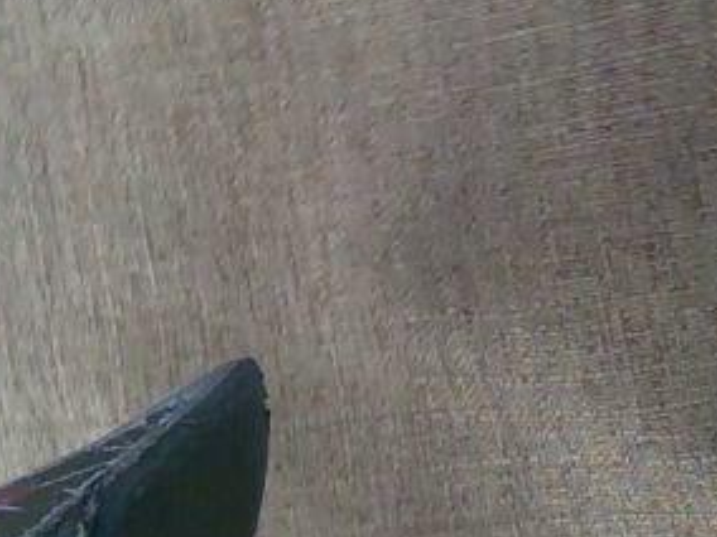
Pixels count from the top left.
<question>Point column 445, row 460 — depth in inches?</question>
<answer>6.9 inches</answer>
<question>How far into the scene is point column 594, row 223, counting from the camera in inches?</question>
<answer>5.9 inches</answer>
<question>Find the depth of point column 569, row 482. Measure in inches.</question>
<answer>6.5 inches</answer>
